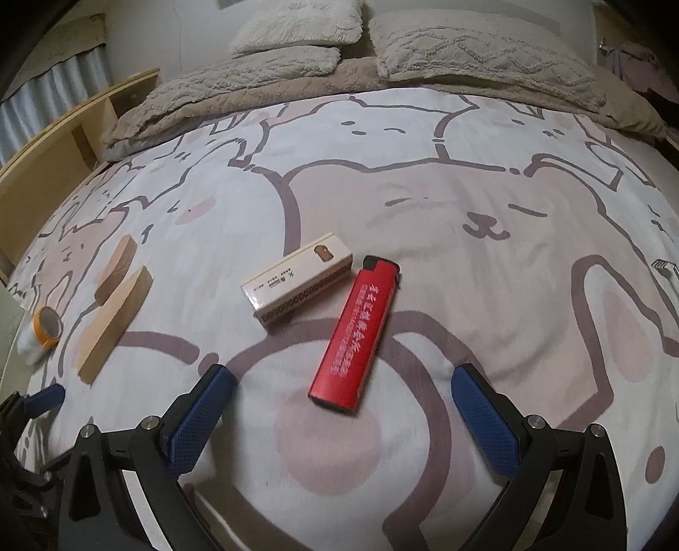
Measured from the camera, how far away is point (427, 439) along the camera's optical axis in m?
0.08

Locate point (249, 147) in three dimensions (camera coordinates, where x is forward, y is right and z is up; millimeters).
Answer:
(295, -124, 192)

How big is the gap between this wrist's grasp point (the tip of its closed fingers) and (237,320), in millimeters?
60

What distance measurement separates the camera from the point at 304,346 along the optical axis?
0.380ft

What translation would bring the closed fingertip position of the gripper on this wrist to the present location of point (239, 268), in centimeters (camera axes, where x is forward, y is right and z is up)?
(2.5, -6.5, 5.1)

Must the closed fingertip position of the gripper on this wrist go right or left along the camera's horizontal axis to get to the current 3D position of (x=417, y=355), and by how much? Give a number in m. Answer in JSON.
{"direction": "right", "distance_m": 0.031}

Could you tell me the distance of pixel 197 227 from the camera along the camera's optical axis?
0.20 m

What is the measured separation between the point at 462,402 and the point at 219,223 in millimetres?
206

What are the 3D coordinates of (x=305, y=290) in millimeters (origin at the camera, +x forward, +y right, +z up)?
(123, -17, 0)

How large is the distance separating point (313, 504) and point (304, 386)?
5.0 centimetres

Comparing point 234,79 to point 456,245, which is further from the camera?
point 234,79

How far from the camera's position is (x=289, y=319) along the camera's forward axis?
12.6cm

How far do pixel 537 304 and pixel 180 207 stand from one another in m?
0.31

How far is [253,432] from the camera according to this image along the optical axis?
0.09 m

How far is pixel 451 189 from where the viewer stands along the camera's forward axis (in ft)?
0.58

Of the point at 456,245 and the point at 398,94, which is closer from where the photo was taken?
the point at 456,245

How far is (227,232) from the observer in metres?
0.18

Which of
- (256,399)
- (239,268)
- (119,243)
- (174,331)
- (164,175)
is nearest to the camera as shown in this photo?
(256,399)

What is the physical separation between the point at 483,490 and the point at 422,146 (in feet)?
0.92

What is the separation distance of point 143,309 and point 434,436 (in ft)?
0.63

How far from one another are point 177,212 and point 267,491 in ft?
0.87

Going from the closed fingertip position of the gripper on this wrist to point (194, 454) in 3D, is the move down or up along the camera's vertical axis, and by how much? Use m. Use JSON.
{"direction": "down", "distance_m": 0.020}

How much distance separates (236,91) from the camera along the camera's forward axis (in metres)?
0.47

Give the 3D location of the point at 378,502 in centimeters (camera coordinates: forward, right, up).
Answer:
(7.0, 1.3, -7.5)

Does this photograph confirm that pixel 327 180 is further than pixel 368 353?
Yes

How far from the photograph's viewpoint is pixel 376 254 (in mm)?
146

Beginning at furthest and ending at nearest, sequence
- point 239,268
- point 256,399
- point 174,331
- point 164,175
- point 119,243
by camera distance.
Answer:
point 164,175 > point 119,243 > point 239,268 > point 174,331 > point 256,399
